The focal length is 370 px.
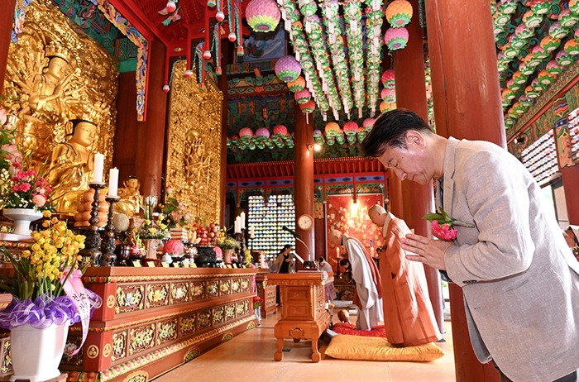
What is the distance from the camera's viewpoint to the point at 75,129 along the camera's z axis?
5.19 meters

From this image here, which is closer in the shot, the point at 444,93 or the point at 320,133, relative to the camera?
the point at 444,93

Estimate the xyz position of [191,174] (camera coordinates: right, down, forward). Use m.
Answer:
(-1.84, -0.32, 7.03)

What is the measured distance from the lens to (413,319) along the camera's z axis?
3336 mm

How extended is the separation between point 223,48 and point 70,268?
7.98 m

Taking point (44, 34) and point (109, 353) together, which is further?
point (44, 34)

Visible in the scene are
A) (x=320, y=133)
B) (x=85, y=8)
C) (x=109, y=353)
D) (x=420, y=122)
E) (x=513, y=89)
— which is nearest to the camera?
(x=420, y=122)

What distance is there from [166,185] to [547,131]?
7.41 m

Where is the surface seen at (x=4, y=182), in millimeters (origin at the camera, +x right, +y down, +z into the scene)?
(-1795, -55, 2354)

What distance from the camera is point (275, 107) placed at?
11.4m

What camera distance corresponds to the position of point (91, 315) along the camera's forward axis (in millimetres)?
2213

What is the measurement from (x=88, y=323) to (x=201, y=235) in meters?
2.89

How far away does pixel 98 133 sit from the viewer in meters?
5.87

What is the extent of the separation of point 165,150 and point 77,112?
137 cm

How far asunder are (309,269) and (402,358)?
1.13 m

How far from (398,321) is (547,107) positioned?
21.3ft

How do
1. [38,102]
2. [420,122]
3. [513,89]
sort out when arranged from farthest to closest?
1. [513,89]
2. [38,102]
3. [420,122]

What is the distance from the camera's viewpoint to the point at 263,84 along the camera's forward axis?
31.7ft

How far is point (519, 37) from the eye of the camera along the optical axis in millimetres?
5828

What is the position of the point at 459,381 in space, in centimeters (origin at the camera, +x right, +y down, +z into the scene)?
(78, 88, 172)

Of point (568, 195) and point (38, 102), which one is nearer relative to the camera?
point (38, 102)

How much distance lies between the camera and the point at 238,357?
3.27m

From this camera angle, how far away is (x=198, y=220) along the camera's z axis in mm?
7266
